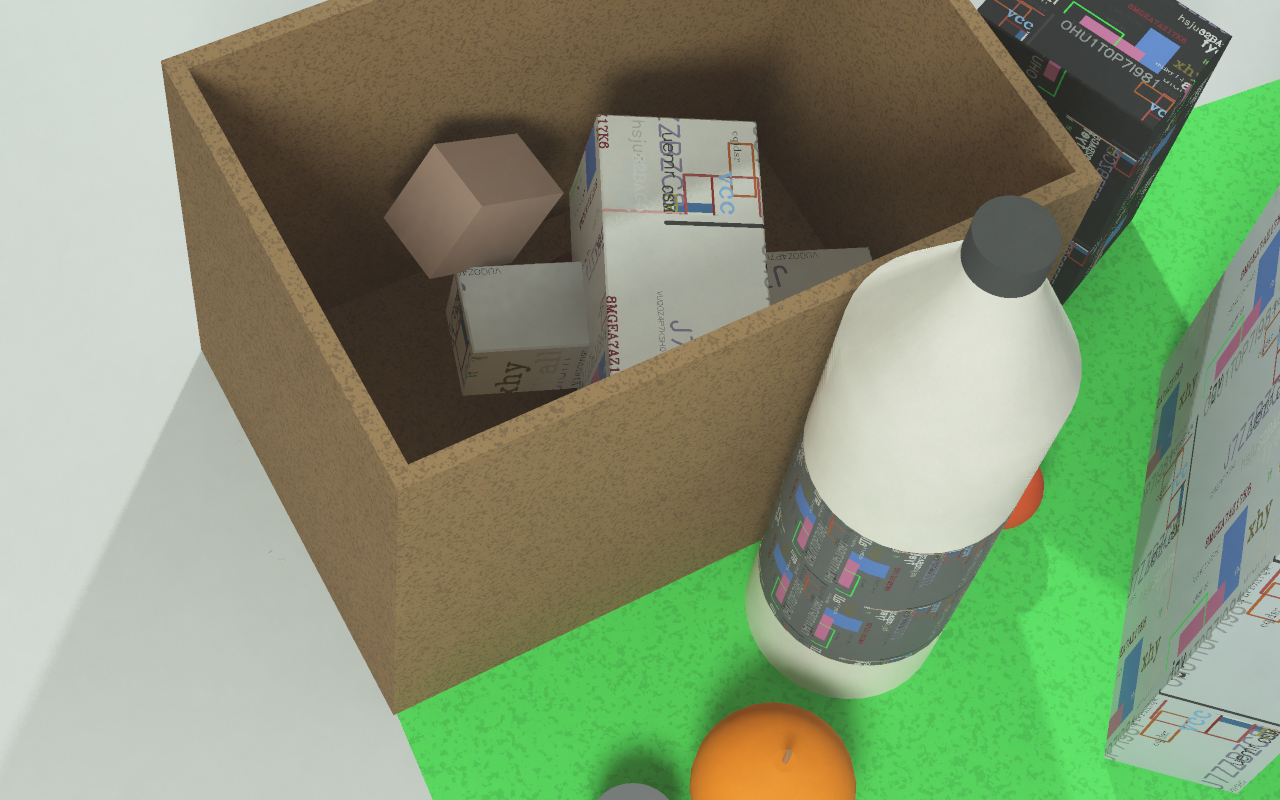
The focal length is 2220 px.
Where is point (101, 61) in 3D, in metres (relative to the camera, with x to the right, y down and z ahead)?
(-0.266, -0.167, 1.097)

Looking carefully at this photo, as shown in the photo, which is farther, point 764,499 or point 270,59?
point 764,499

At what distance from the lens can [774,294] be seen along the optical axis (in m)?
0.979

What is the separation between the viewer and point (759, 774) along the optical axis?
0.892 meters

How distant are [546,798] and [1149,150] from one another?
0.388 m

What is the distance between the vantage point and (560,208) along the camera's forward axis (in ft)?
3.521

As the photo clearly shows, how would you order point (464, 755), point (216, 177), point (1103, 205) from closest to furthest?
point (216, 177) < point (464, 755) < point (1103, 205)

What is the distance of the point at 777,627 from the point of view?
0.953 m

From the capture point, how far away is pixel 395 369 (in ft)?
3.375

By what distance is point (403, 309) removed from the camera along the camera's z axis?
3.426 feet

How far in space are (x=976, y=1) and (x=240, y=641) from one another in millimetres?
516

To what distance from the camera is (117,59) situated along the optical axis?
43.26 inches

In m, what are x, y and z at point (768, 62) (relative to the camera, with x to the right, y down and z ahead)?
(0.061, -0.161, 1.058)

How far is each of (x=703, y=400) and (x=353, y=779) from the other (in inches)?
9.43

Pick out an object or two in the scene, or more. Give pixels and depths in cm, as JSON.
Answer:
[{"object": "bottle", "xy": [914, 453], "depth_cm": 77.8}]

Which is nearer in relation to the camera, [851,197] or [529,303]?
[529,303]

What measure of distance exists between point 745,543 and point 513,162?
0.665 ft

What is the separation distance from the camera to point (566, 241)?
3.516 feet
